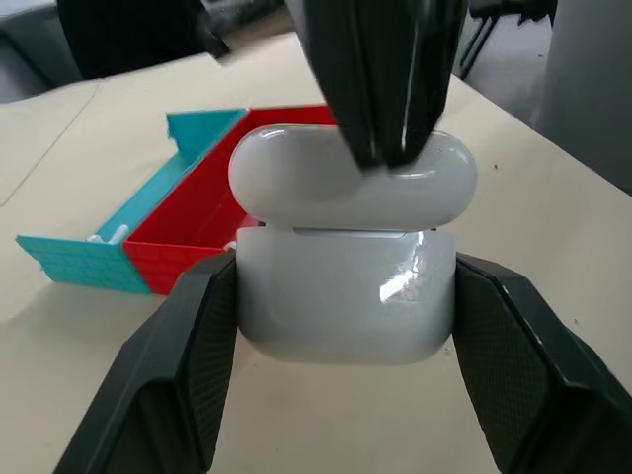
**Question:** Let me know whether the surface at (481, 306) is farther from the camera than 5 in. (yes/no)
**Answer:** no

**Question:** Let me know whether the white case located at (346, 297) is farther from the camera than 8 in. (yes/no)
**Answer:** no

**Question:** Let me know whether the surface at (481, 276) is farther from the camera than 2 in. (yes/no)
**Answer:** yes

**Question:** Let me know whether the surface at (465, 314) is farther from the camera than 2 in. (yes/no)
**Answer:** yes

**Question:** Let me know whether the surface at (556, 319) is farther from the camera than 1.3 in. (yes/no)
**Answer:** yes

**Question:** Let me know whether the surface at (410, 166) is farther from the camera than 4 in. (yes/no)
**Answer:** no

**Question:** Can you estimate how far the white case located at (346, 297) is from the surface at (481, 276)? Reply in plain English.
**Answer:** My estimate is 1 in.

